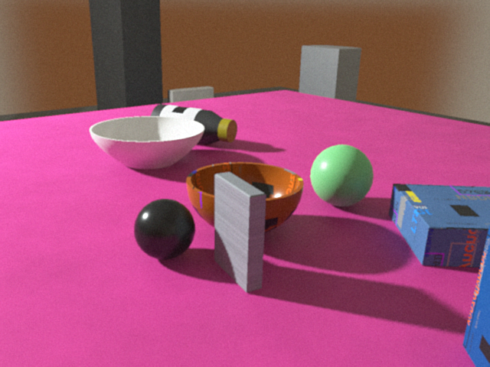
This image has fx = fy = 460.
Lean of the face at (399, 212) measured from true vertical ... 0°
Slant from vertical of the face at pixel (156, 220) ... 40°
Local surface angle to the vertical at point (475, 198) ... 90°
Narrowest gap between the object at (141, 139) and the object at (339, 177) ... 142 millimeters
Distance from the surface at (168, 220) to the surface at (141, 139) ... 299 millimeters
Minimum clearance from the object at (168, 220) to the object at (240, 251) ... 14 millimeters
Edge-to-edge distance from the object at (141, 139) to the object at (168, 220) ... 151 millimeters
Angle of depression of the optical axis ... 20°
